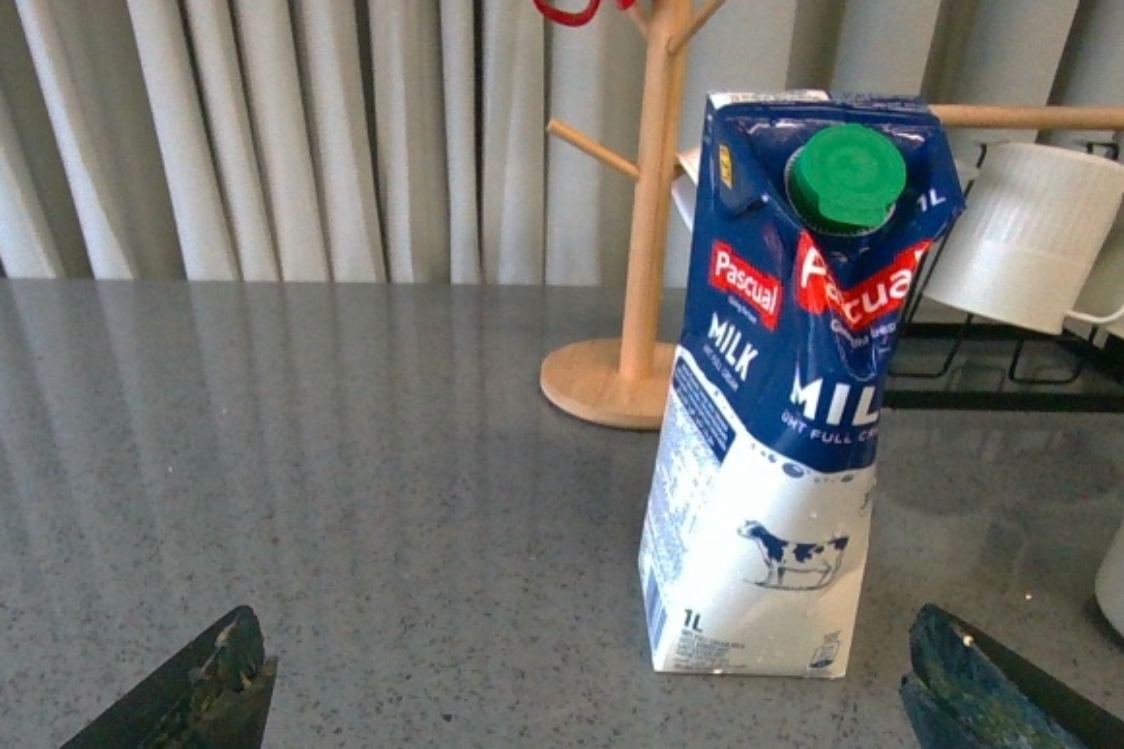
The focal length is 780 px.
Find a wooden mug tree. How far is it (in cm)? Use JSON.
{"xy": [610, 384], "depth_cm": 50.7}
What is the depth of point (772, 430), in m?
0.228
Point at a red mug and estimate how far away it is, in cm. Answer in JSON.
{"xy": [575, 18], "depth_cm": 42.5}
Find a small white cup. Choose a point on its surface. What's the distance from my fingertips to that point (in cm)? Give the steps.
Where the fingertips would meet: pixel (572, 617), depth ~ 10.2 cm
Small white cup: pixel (1028, 239), depth ~ 44.2 cm
Ahead = object depth - fingertip depth = 44.2 - 10.2 = 34.0 cm
Right of the fingertips ~ 29.3 cm
Down from the fingertips ~ -14.6 cm
Total distance = sqrt(ahead**2 + right**2 + down**2) = sqrt(34.0**2 + 29.3**2 + (-14.6)**2) = 47.2 cm
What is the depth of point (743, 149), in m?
0.224
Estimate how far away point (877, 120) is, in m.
0.225
